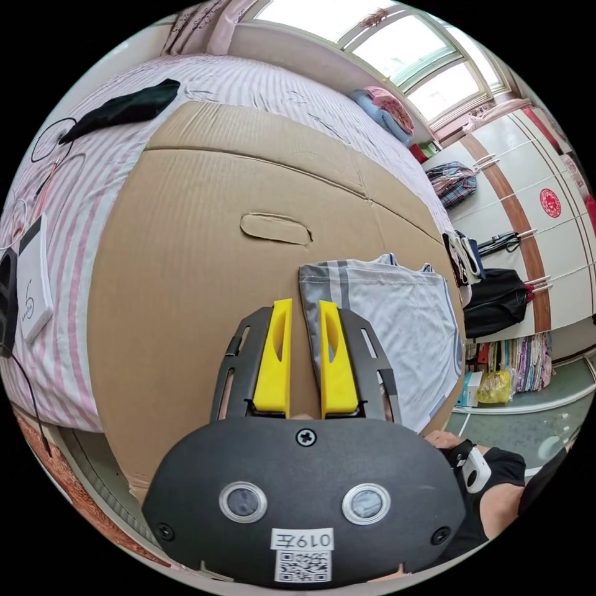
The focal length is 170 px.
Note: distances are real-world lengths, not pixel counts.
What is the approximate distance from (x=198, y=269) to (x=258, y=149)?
0.27m

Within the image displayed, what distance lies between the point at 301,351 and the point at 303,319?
4.2cm

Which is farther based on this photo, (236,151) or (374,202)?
(374,202)

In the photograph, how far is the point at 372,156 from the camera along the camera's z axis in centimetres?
58.5

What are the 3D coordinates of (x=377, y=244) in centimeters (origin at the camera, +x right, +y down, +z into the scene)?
(17.0, -12.5, 35.4)

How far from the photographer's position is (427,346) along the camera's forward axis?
1.211ft

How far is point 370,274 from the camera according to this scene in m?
0.29

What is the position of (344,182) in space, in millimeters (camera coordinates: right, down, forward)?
(107, -287, 357)

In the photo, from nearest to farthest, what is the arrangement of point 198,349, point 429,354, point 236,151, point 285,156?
point 198,349
point 236,151
point 285,156
point 429,354

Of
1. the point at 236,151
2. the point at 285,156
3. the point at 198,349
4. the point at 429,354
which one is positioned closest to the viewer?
the point at 198,349

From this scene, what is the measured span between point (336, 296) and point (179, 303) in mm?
205

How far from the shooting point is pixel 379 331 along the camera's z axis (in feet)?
0.93

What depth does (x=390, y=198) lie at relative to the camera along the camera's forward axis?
470 millimetres

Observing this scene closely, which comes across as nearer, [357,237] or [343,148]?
[357,237]

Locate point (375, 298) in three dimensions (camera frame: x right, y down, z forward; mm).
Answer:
(136, -5, 296)

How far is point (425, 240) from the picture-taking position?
1.804 feet

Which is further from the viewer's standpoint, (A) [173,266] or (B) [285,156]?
(B) [285,156]

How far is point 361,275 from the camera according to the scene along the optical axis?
0.28m

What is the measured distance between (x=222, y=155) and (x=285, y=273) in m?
0.24

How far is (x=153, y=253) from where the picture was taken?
15.6cm

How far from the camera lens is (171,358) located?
14.7 cm

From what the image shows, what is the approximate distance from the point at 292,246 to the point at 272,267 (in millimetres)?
49

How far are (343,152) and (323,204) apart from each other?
301mm
